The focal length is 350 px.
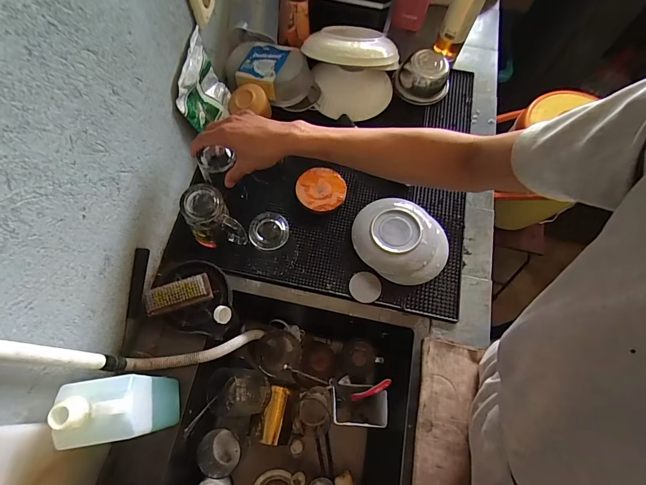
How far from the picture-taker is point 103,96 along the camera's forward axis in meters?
0.409

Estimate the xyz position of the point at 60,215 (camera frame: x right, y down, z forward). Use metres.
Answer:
(-0.298, -0.031, 0.374)

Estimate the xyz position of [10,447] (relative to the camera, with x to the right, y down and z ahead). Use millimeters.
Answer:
(-326, 213, 333)

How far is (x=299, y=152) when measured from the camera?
511mm

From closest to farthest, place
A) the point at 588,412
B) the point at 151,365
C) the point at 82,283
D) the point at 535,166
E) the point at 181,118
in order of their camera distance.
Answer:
the point at 588,412, the point at 535,166, the point at 82,283, the point at 151,365, the point at 181,118

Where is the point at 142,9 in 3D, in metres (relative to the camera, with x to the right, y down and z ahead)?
(-0.242, -0.310, 0.457)

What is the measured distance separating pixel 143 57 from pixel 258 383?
575mm

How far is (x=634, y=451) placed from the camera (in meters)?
0.260

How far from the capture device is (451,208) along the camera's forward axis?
0.713 m

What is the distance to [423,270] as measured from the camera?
25.66 inches

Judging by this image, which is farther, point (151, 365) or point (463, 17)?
point (463, 17)

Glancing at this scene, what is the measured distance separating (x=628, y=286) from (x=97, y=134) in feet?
1.791

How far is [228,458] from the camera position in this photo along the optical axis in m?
0.678

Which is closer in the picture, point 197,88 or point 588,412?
point 588,412

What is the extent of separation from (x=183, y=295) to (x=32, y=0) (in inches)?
15.73

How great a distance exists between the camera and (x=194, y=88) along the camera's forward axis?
0.633m

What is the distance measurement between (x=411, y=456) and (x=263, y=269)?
1.269 ft

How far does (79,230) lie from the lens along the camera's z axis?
40.7 cm

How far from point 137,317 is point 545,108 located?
1.222 m

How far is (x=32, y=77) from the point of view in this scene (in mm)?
310

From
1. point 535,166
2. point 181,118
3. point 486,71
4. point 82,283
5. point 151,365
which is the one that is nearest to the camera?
point 535,166

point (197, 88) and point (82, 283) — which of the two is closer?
point (82, 283)

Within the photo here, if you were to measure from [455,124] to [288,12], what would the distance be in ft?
1.511
